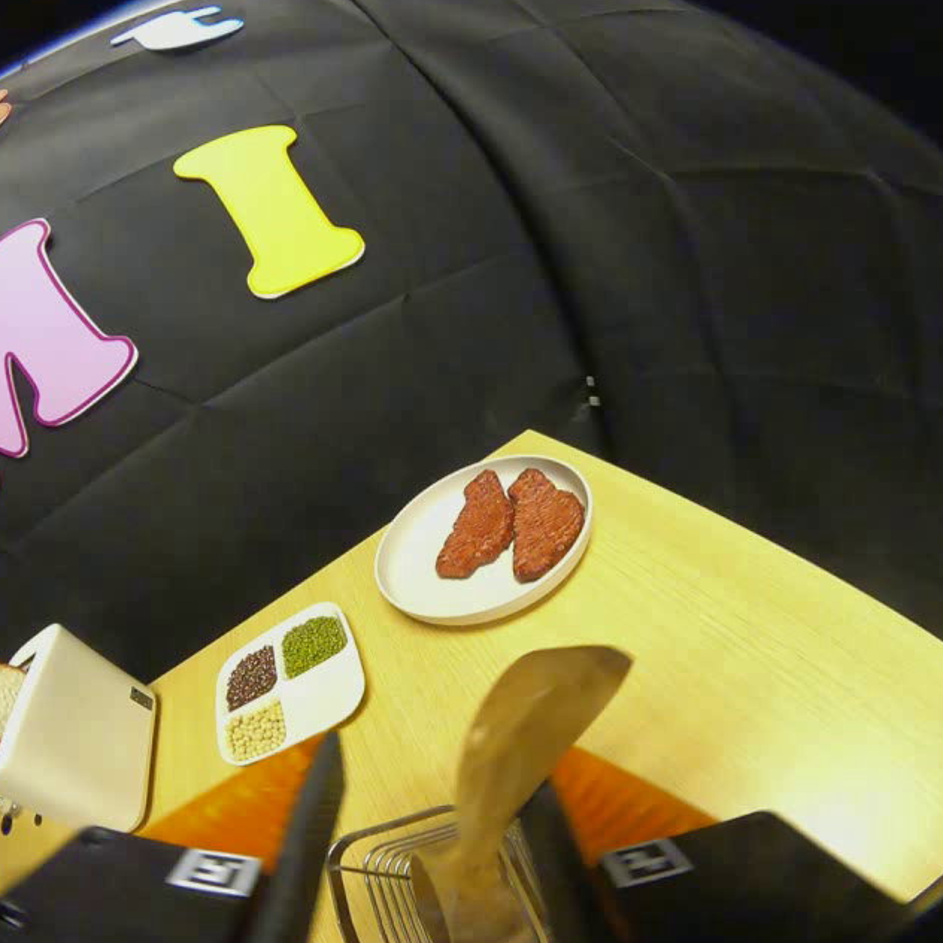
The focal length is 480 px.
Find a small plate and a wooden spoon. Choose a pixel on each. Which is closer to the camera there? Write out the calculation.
Small plate: at (482, 597), depth ≈ 36.2 cm
Wooden spoon: at (563, 699), depth ≈ 9.0 cm
Depths: 9.0 < 36.2
Answer: wooden spoon
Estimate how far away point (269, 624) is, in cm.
47.9
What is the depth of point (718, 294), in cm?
50.0
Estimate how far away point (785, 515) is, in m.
0.65
